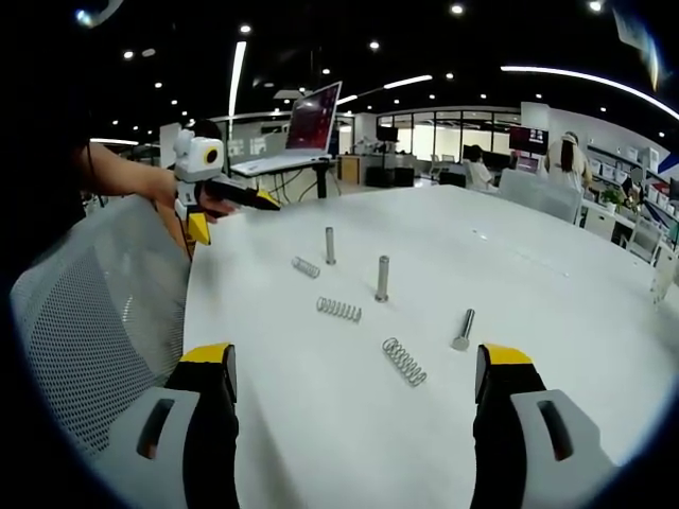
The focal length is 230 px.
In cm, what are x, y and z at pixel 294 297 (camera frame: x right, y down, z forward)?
(-7.0, 6.1, 27.4)

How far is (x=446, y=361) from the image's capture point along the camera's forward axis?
0.178 metres

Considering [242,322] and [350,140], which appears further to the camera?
[350,140]

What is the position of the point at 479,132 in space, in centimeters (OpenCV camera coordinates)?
(327.1, -296.6, 443.1)

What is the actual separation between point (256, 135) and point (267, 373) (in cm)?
594.6

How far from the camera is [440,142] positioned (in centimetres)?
519.7

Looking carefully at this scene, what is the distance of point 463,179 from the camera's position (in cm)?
404.9

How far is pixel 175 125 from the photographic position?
361.6 cm

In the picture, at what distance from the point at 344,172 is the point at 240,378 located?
18.297 feet

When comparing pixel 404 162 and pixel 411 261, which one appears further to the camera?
pixel 404 162

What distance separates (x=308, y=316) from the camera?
0.242m

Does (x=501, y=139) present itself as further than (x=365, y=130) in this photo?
No

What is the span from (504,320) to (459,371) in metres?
0.104

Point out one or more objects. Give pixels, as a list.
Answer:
- mesh chair (85, 318)

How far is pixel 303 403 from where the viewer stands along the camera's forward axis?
5.67 inches

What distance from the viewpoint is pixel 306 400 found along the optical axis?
0.147 m

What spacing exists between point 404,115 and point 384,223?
607.9 cm

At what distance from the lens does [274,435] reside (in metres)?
0.114
